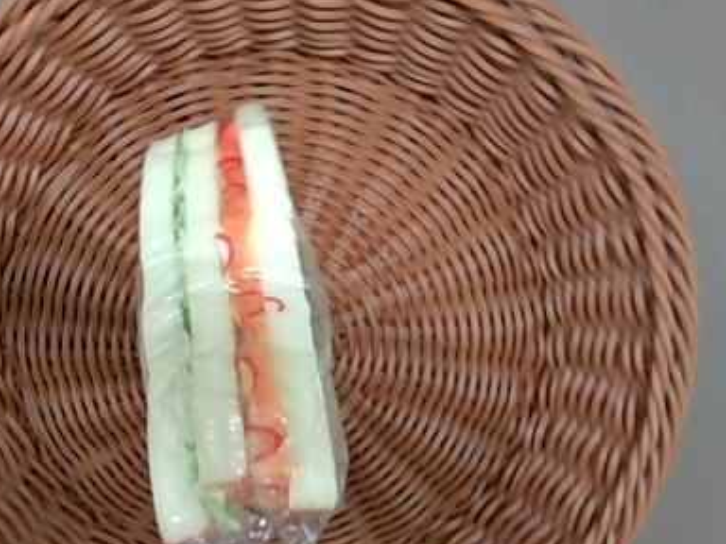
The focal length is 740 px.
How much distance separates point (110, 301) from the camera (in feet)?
0.926

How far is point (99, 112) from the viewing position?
0.897 ft

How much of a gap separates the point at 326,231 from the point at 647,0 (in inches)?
6.07

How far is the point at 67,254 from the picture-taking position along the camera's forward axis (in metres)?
0.280

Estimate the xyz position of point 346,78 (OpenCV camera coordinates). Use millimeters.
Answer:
(-7, -73, 286)

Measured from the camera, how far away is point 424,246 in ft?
0.958

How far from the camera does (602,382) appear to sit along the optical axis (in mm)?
284

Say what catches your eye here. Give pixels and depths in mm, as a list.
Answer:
- sandwich (237,348): 201 mm

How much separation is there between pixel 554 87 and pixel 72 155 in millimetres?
176

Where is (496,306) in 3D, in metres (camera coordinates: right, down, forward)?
(0.052, 0.014, 0.300)

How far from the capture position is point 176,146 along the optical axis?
0.250m

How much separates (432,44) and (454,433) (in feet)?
0.492

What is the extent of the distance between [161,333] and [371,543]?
15.3cm

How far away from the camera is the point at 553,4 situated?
0.246 m

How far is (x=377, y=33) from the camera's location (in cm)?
26.7

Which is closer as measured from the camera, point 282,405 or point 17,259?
point 282,405

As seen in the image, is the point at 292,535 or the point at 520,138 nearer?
the point at 292,535

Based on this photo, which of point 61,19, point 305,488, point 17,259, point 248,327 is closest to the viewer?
point 305,488
